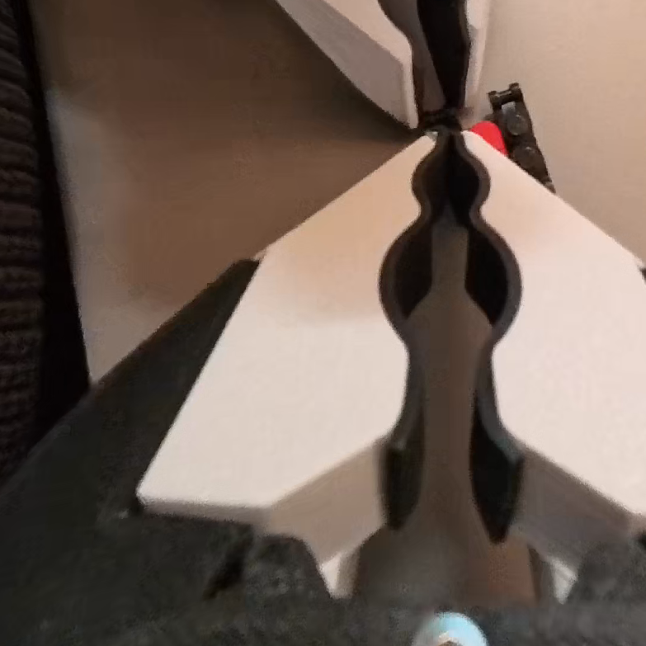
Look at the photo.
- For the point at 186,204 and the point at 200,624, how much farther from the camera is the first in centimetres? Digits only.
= 11
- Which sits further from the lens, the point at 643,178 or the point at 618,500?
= point at 643,178
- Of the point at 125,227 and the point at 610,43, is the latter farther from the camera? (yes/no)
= No.
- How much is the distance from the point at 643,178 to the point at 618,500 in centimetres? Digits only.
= 11
